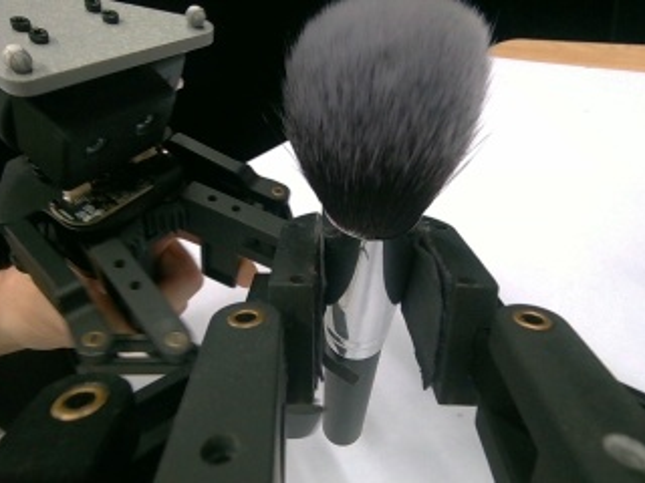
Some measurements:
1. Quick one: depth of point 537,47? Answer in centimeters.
approx. 55.2 cm
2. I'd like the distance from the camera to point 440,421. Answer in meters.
approx. 0.203 m
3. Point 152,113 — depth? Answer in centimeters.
approx. 15.8 cm
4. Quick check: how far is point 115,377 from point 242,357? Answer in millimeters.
approx. 18 mm
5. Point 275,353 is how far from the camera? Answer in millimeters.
approx. 64 mm
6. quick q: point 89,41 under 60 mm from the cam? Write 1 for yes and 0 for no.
0
